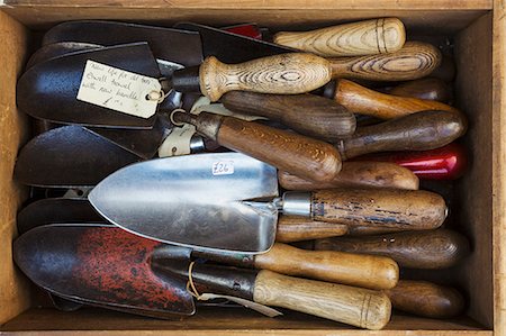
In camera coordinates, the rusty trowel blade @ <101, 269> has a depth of 85.0 centimeters.
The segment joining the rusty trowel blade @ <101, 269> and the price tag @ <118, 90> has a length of 15.3 centimeters.
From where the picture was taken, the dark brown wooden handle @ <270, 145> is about 80.0 centimeters away.
